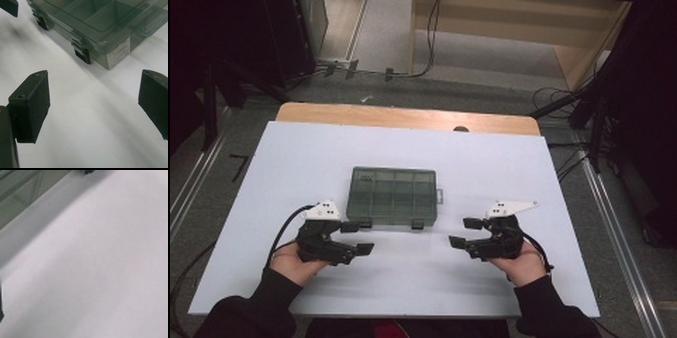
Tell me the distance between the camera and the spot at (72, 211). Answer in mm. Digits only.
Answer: 187
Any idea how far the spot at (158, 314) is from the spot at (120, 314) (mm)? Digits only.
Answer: 21
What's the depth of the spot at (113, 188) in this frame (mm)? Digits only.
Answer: 209
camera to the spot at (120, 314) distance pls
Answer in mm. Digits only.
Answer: 159
